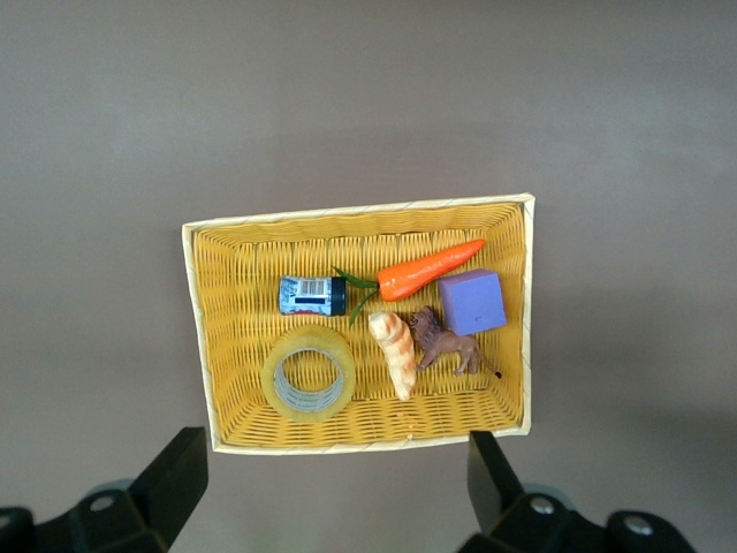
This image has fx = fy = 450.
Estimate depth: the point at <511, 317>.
20.3 in
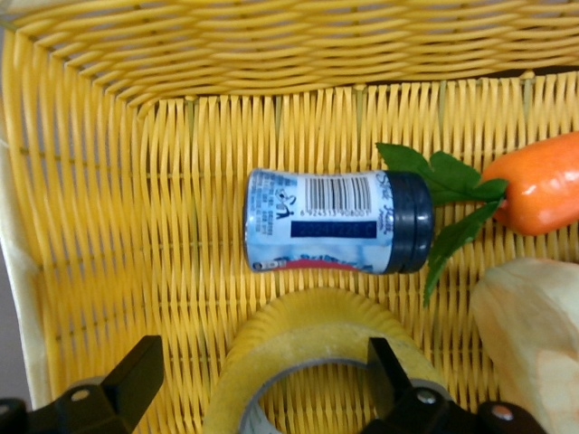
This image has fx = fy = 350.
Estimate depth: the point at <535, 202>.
5.8 in
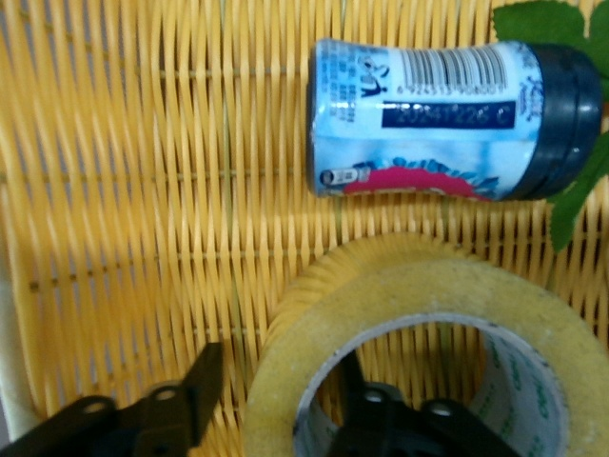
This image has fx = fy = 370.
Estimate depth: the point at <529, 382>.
4.8 in
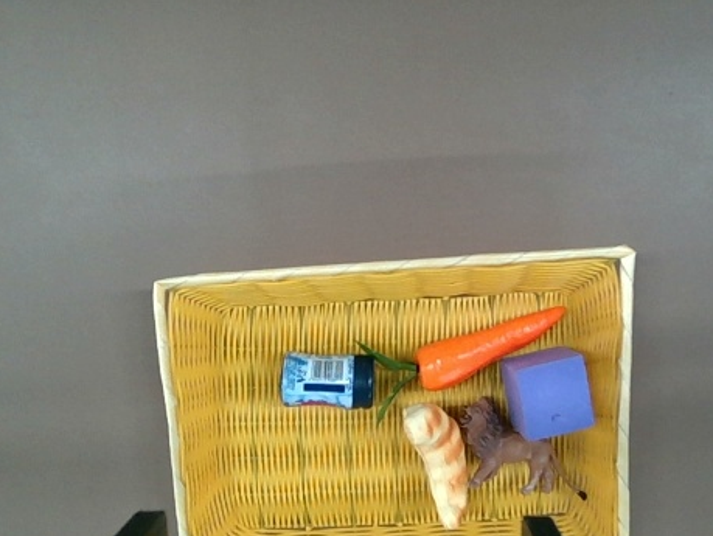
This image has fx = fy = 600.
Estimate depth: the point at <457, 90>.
20.8 in
